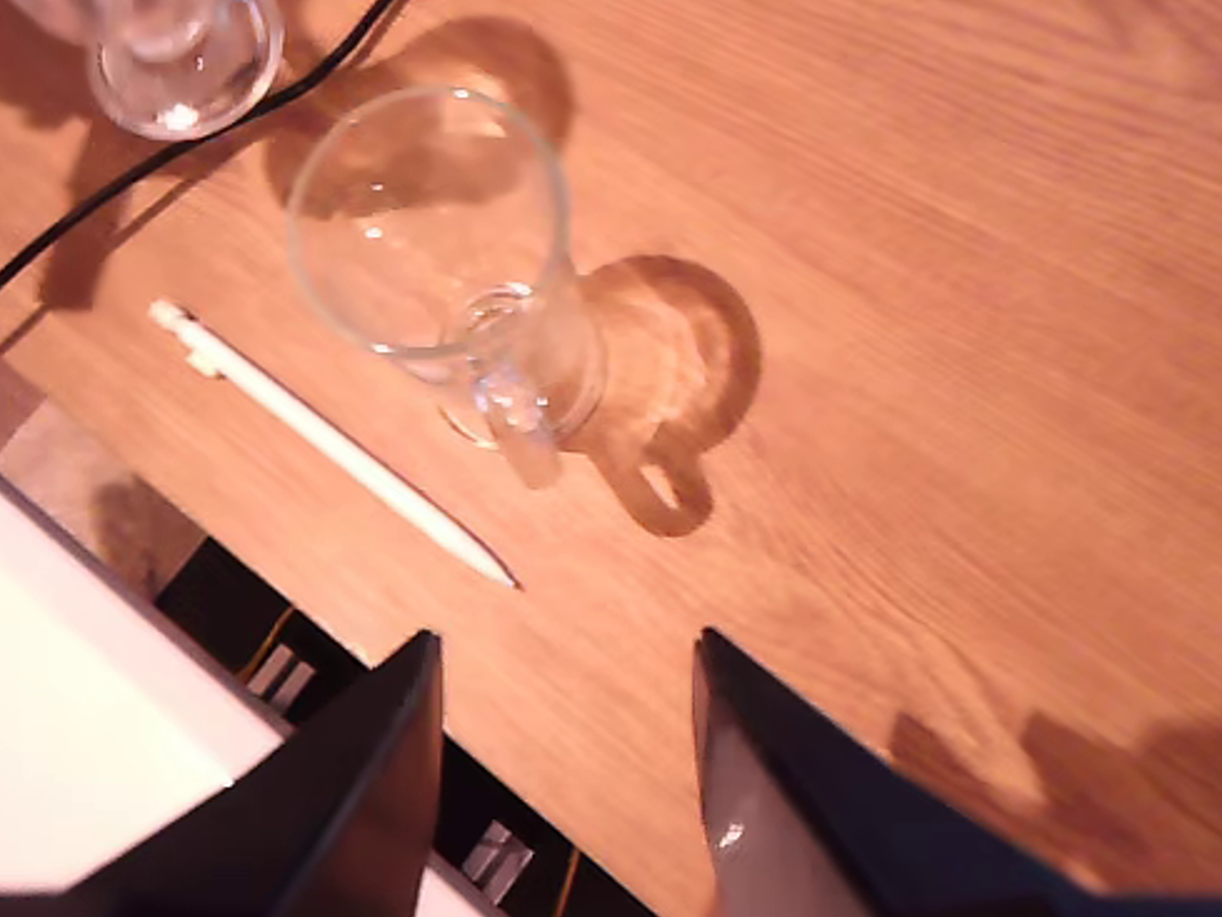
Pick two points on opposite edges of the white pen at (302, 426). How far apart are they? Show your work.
Physical size ≈ 14.8 cm
Opposite edges: (151, 309), (509, 586)
Size in pixels = √((509 − 151)² + (586 − 309)²) = 453 px
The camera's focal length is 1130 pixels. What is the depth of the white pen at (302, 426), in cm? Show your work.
Distance from the camera = focal length × physical size ÷ size in pixels = 1130 × 14.8 ÷ 453 = 36.9 cm
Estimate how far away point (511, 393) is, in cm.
25.1
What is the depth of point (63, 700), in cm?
34.4
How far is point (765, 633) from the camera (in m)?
0.32
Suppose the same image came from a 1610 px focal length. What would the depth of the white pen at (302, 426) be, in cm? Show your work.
Distance from the camera = focal length × physical size ÷ size in pixels = 1610 × 14.8 ÷ 453 = 52.6 cm
